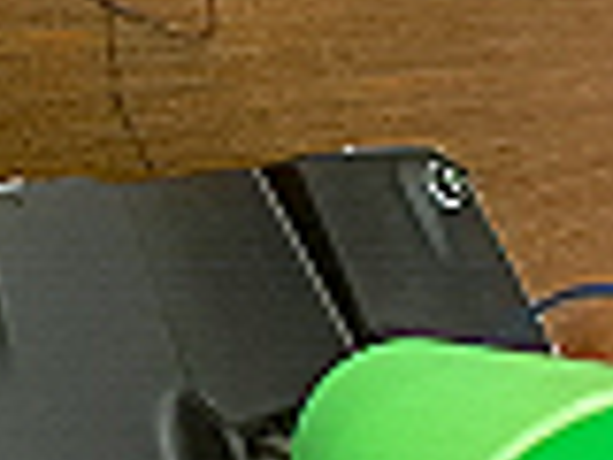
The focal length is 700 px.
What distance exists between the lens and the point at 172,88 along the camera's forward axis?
814 millimetres

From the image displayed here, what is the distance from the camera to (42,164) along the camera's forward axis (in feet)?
2.32

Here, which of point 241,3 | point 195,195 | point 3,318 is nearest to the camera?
point 3,318

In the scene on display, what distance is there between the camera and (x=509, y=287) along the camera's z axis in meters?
0.78

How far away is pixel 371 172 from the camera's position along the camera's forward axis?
756 mm

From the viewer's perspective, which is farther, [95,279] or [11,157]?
[11,157]

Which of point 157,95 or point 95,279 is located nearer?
point 95,279

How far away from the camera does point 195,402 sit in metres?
0.50

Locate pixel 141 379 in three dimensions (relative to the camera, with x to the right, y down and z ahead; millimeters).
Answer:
(-121, 111, 497)

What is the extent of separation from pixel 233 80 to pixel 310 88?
0.342 feet

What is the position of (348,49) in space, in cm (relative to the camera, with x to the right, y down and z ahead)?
(5.4, -24.4, 96.9)

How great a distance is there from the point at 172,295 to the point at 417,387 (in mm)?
464

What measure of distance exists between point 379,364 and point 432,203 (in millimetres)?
611

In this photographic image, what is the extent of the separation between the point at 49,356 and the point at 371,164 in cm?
41.4

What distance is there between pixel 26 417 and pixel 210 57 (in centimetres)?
53.9

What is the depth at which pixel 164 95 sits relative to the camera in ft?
2.63

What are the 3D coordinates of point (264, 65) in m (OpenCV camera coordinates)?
(-0.055, -0.209, 0.887)

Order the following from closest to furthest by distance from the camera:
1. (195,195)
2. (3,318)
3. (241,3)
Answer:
(3,318), (195,195), (241,3)

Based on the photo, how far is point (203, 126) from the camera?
79.9 cm

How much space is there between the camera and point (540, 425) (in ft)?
0.38

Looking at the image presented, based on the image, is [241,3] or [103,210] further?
[241,3]

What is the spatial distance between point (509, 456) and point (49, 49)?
829 millimetres

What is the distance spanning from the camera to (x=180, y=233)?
2.124 ft
